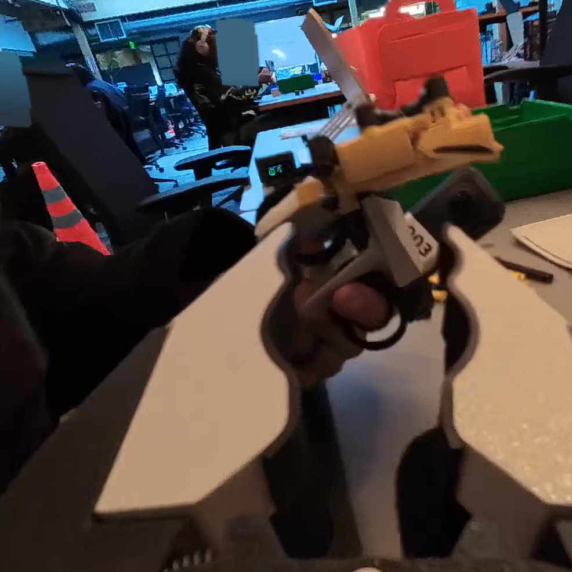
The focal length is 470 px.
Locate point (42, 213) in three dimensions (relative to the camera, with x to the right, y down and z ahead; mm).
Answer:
(-1313, -415, 2957)

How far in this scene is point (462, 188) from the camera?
28.7cm

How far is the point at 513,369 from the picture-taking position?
0.077 meters

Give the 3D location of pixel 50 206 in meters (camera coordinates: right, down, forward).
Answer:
(-0.991, -0.357, 2.301)

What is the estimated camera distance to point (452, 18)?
3.272ft

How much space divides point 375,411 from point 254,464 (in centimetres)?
25.1

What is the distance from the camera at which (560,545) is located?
5.5 centimetres

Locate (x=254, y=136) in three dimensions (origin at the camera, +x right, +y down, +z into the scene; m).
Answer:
(-0.170, -1.014, 3.224)

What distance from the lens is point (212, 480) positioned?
0.069 meters

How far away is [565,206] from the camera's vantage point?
532 mm

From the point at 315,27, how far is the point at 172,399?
1.090 meters

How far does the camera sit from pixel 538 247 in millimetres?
447

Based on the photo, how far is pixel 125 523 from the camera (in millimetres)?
67

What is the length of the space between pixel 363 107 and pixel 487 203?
16.7 cm

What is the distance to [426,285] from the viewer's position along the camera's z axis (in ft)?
0.732
